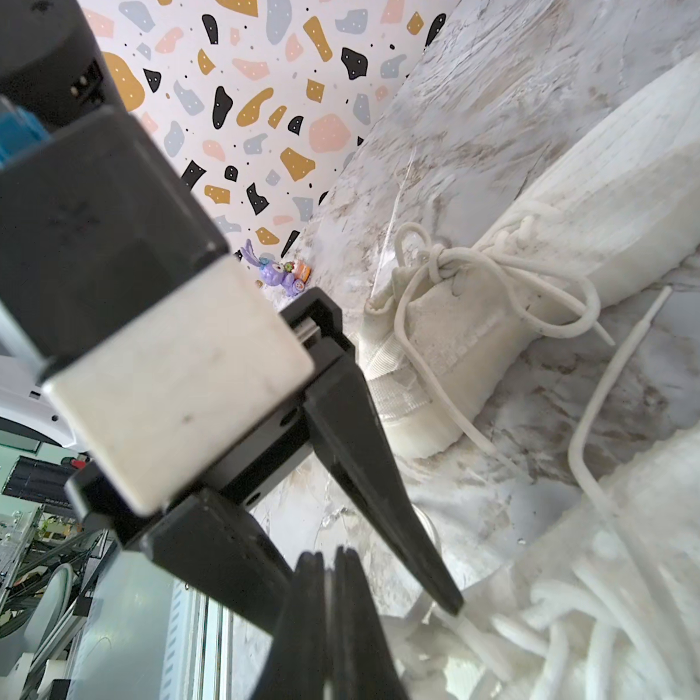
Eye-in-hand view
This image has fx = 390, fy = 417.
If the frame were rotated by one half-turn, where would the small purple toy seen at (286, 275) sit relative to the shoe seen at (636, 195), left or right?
right

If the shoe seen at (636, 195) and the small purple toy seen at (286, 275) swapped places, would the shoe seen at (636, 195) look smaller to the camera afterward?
yes

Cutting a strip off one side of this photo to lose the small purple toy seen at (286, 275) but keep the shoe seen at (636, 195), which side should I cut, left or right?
left

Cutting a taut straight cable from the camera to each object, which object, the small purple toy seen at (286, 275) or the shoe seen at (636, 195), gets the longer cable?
the small purple toy

